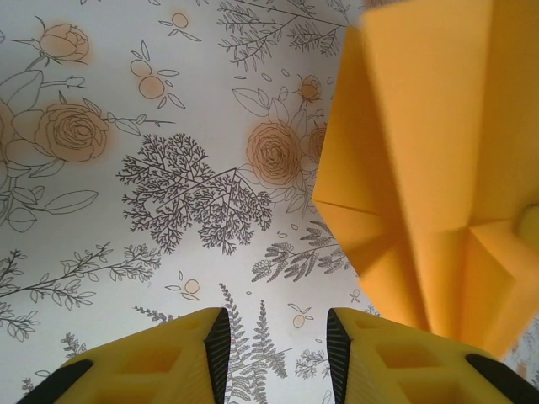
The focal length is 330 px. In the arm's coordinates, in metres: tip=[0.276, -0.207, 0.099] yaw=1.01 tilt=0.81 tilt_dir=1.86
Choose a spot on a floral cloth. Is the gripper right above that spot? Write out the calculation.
Floral cloth: at (163, 122)
Going straight down, the gripper lands at: (181, 289)
Offset right in the image ≈ -0.011 m
Offset up in the image ≈ 0.084 m
Image right, in the arm's axes = (cos(yaw), sin(yaw)) = (cos(1.01), sin(1.01)) = (0.532, 0.847)
Image up, in the arm's axes = (-sin(yaw), cos(yaw)) = (-0.847, 0.532)
Move = offset right × image right + offset up × image up = -0.011 × (0.532, 0.847) + 0.084 × (-0.847, 0.532) = (-0.077, 0.035) m
Target = tip + move = (0.276, -0.207) + (-0.077, 0.035) = (0.199, -0.172) m
Length of the move = √((-0.077)² + 0.035²) = 0.085 m
Lined up (within 0.02 m)? 0.085 ≥ 0.02, so no
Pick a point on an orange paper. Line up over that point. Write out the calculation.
Orange paper: at (427, 183)
Going straight down, the gripper lands at: (181, 289)
Offset right in the image ≈ 0.077 m
Offset up in the image ≈ 0.047 m
Image right, in the arm's axes = (cos(yaw), sin(yaw)) = (cos(1.01), sin(1.01)) = (0.532, 0.847)
Image up, in the arm's axes = (-sin(yaw), cos(yaw)) = (-0.847, 0.532)
Move = offset right × image right + offset up × image up = 0.077 × (0.532, 0.847) + 0.047 × (-0.847, 0.532) = (0.001, 0.090) m
Target = tip + move = (0.276, -0.207) + (0.001, 0.090) = (0.277, -0.117) m
Length of the move = √(0.001² + 0.090²) = 0.090 m
Lined up already (within 0.02 m)? 0.090 ≥ 0.02, so no
